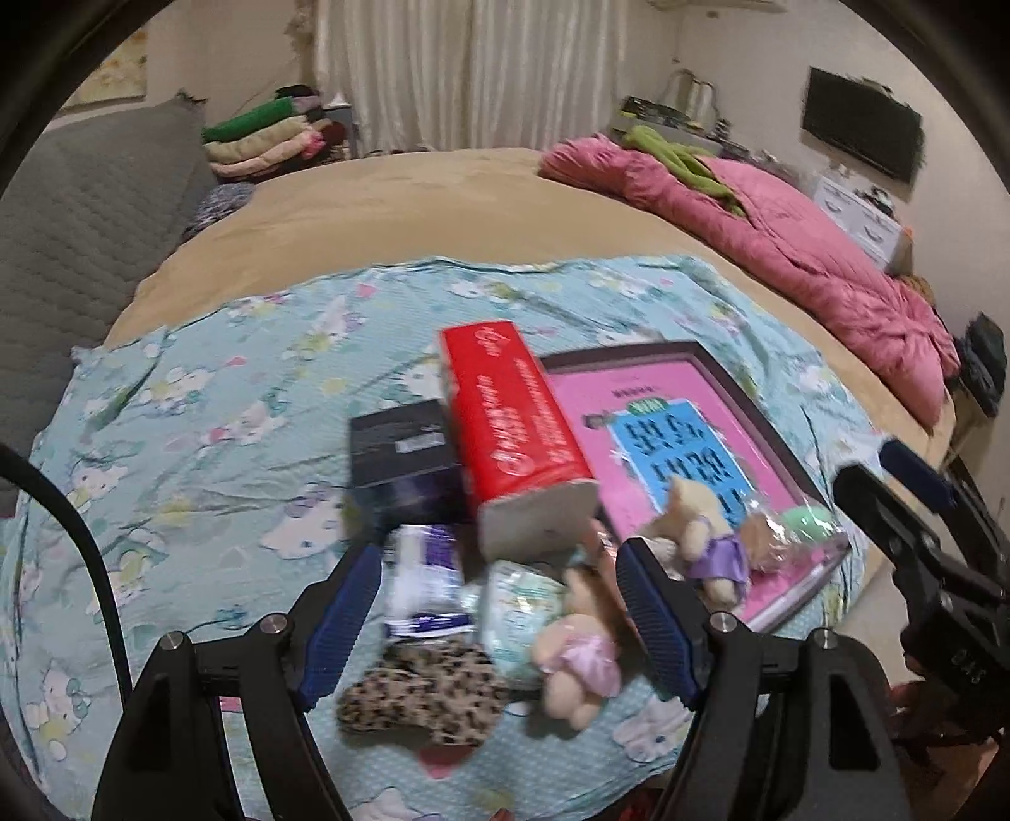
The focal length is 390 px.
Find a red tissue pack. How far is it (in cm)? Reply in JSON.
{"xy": [534, 494], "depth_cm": 20.9}
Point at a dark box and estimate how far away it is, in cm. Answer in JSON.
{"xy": [404, 463], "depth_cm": 24.4}
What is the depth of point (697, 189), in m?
0.776
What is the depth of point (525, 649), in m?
0.198
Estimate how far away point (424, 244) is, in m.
0.593
